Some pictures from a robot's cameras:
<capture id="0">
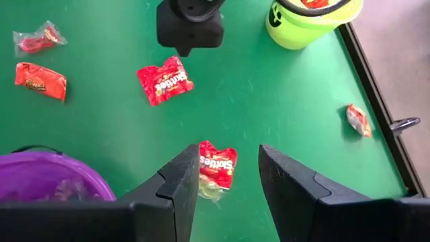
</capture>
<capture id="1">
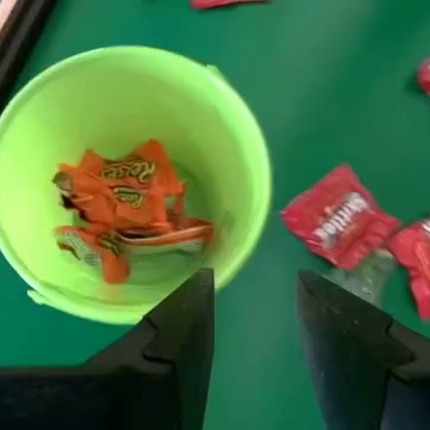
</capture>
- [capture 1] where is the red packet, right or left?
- Right
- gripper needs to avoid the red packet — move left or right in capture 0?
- Right
